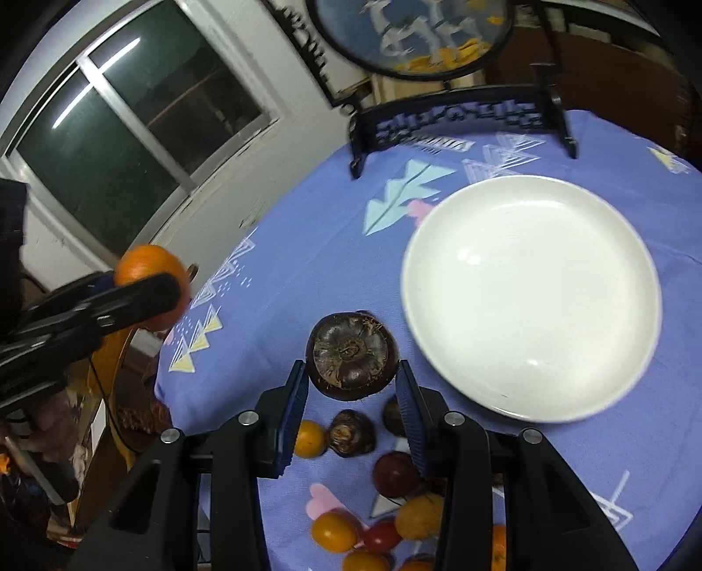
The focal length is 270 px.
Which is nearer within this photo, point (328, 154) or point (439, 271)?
point (439, 271)

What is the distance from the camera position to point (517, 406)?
0.150m

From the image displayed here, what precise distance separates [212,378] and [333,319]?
0.298 meters

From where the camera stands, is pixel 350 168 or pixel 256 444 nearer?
pixel 256 444

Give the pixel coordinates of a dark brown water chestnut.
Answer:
[352,355]

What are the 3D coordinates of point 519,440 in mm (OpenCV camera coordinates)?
(49, 42, 61)

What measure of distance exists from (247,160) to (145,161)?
1.678 ft

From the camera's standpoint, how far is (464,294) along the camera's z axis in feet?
0.774

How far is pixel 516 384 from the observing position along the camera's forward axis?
0.175 m

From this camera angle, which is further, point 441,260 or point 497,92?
point 497,92

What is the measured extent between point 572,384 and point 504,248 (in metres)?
0.148

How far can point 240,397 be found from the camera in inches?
11.51

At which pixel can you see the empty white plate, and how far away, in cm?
(531,298), 20.4 cm

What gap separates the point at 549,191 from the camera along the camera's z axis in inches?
8.82

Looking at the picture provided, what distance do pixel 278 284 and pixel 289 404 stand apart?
29.9 cm

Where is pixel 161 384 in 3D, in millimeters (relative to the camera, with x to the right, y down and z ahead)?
(-347, 154, 381)

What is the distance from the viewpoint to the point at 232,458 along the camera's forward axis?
0.058 meters

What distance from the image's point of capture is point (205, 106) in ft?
2.888

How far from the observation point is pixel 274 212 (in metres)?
0.482
